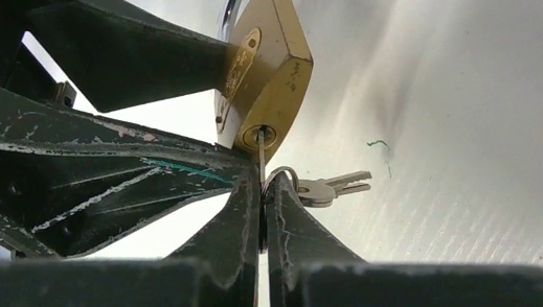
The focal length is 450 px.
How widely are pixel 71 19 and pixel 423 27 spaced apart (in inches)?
5.30

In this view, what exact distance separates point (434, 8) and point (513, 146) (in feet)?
0.190

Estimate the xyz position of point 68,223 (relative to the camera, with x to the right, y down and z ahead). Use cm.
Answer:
(-7.3, 2.5, 16.2)

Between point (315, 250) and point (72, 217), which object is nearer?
point (315, 250)

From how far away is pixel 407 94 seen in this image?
0.592 ft

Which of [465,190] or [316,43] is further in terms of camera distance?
[316,43]

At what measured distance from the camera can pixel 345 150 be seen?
0.675ft

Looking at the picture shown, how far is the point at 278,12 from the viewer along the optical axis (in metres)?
0.150

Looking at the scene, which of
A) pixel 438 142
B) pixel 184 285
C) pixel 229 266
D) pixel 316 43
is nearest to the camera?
pixel 184 285

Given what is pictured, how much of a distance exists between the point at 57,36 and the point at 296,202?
0.408ft

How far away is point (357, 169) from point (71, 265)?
17.6 centimetres

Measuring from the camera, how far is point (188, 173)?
6.19 inches

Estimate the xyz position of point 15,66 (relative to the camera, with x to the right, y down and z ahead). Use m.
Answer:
(-0.098, -0.033, 0.170)

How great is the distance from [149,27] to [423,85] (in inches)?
4.31

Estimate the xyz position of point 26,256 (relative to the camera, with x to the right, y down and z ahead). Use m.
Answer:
(-0.087, 0.036, 0.161)

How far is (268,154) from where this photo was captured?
0.159m

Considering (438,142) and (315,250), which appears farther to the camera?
(438,142)

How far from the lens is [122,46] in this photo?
0.179m

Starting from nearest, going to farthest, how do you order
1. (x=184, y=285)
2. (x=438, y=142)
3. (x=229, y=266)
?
(x=184, y=285), (x=229, y=266), (x=438, y=142)

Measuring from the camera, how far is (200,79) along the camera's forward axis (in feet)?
0.645

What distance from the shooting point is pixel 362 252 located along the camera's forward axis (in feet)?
0.679

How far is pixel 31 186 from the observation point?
150 mm

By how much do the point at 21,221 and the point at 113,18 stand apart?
0.261 ft
